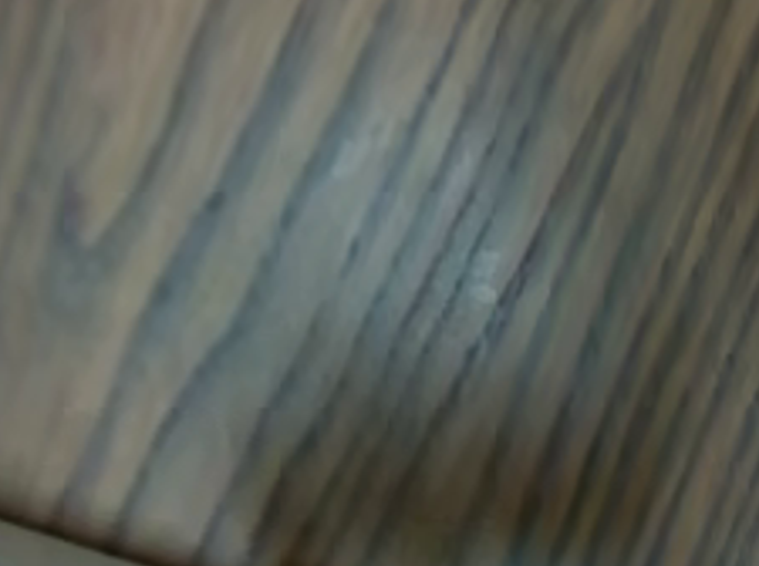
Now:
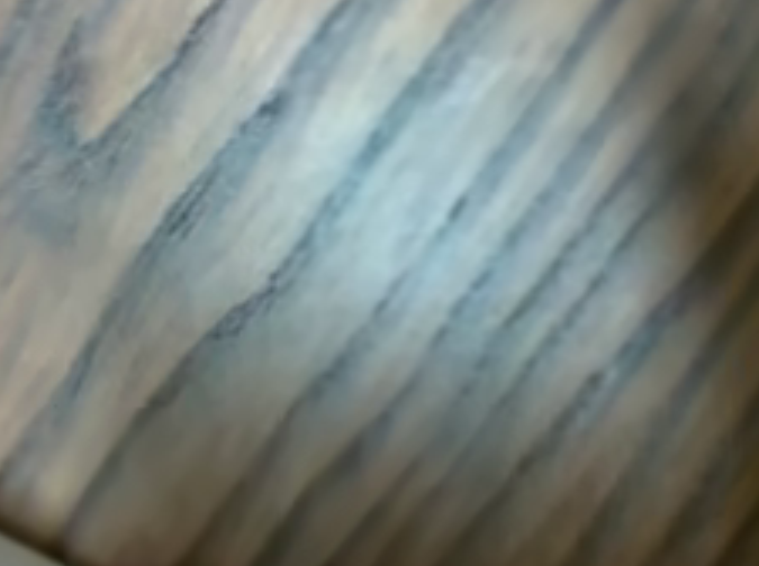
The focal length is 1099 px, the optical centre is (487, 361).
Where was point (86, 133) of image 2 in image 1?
[87, 243]
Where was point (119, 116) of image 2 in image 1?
[109, 227]
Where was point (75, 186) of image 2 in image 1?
[86, 283]
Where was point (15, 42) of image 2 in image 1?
[29, 188]
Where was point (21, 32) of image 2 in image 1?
[32, 180]
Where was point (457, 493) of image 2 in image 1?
[390, 453]
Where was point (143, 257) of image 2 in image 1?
[141, 323]
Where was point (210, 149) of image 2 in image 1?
[176, 239]
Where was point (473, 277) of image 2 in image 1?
[374, 296]
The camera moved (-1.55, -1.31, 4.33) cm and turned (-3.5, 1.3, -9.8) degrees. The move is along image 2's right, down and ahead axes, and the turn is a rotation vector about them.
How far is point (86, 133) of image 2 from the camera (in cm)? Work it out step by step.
In image 1: (87, 243)
Lens distortion: small
Corrected for the turn = (87, 243) rotated by (3.5, -1.3, 9.8) degrees = (87, 104)
Disparity in y = 104 - 133 = -29 px
Pixels from centre = 104 - 361 = -257 px
Depth = (focal length × move down - pixels from centre × move ahead) / disparity = (1099 × (-1.31) - (-257) × 4.33) / (-29) = (-1439.69 - (-1112.81)) / (-29) = -326.88 / (-29) = 11.3 cm
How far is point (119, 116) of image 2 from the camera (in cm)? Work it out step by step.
In image 1: (109, 227)
Lens distortion: small
Corrected for the turn = (109, 227) rotated by (3.5, -1.3, 9.8) degrees = (111, 91)
Disparity in y = 91 - 116 = -25 px
Pixels from centre = 91 - 361 = -270 px
Depth = (focal length × move down - pixels from centre × move ahead) / disparity = (1099 × (-1.31) - (-270) × 4.33) / (-25) = (-1439.69 - (-1169.1)) / (-25) = -270.59 / (-25) = 10.8 cm
